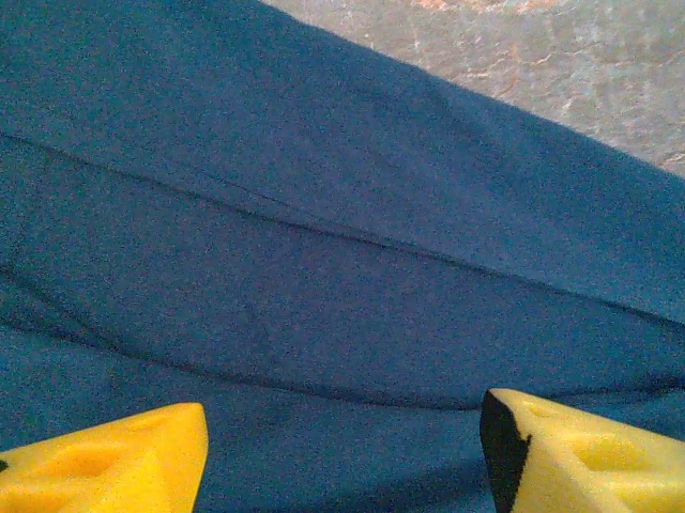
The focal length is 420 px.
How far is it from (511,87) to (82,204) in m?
0.195

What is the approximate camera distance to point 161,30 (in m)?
0.169

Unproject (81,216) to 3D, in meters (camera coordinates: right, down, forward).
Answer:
(-0.097, -0.016, 0.159)

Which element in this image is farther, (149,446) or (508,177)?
(508,177)

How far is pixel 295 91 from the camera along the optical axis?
0.178 m

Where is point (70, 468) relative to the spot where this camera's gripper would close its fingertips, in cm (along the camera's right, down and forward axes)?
(-4.7, 0.1, -2.3)

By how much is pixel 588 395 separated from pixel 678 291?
69 millimetres

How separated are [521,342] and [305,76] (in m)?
0.149

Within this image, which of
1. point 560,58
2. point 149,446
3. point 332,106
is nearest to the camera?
point 149,446

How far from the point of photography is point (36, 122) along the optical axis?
15.9 cm

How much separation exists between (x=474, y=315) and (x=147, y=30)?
18.1cm

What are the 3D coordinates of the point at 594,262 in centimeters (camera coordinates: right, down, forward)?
(12.0, 0.2, 19.5)

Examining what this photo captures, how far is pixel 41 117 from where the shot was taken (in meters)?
0.159

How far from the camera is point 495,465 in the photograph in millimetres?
87

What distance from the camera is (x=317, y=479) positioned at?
16.3 cm

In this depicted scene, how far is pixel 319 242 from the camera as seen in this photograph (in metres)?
0.176

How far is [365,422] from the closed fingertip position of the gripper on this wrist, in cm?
8.3

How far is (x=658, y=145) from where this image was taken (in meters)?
0.215

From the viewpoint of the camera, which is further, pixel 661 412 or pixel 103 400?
pixel 661 412

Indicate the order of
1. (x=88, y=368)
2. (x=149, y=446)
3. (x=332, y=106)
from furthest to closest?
(x=332, y=106) → (x=88, y=368) → (x=149, y=446)

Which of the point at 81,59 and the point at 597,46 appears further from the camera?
the point at 597,46

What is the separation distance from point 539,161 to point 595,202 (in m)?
0.034

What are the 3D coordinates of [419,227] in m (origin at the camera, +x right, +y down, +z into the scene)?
(0.036, -0.013, 0.184)

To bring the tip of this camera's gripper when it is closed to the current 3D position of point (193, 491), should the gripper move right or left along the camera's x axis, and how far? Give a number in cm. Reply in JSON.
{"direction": "left", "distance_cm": 3.1}

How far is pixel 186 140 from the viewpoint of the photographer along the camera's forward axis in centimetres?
16.8

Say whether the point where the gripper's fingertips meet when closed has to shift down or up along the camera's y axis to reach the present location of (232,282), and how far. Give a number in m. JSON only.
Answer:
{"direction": "up", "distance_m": 0.025}

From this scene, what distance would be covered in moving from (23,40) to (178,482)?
0.577 feet
